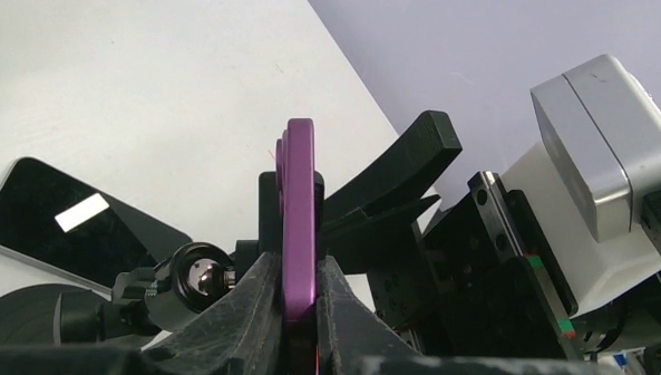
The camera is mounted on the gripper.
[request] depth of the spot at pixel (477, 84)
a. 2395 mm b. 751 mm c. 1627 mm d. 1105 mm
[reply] b.
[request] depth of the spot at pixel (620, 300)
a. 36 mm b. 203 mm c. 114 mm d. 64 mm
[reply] b.
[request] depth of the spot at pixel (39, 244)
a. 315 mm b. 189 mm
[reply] a.
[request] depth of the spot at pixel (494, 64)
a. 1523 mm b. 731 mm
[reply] b.
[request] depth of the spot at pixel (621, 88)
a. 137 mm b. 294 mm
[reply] a.
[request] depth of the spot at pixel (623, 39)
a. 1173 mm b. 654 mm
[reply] b.
